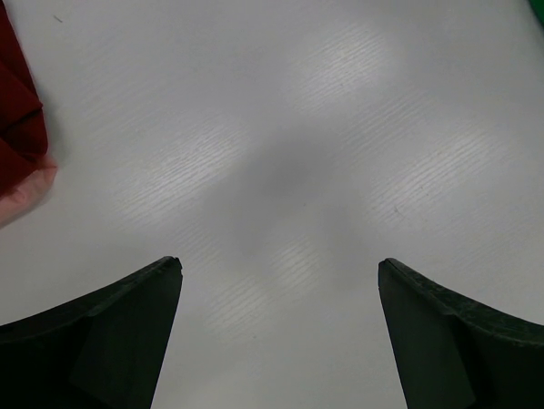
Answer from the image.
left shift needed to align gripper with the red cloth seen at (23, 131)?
Yes
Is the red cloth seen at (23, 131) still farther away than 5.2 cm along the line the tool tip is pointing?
Yes
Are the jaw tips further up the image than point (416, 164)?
No
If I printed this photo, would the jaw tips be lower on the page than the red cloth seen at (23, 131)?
Yes
